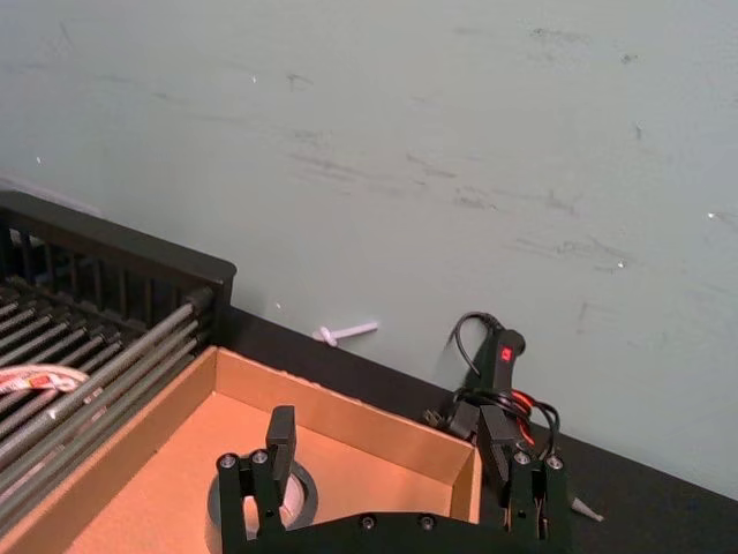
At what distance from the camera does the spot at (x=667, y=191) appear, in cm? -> 30.1 centimetres.
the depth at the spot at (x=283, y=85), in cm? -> 35.6 centimetres.
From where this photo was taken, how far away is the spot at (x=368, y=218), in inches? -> 14.8 inches.
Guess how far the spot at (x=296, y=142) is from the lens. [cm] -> 37.0 centimetres.
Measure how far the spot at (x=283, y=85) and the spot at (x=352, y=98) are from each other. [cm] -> 5.9 centimetres.
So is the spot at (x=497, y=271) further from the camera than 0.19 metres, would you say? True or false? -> True.
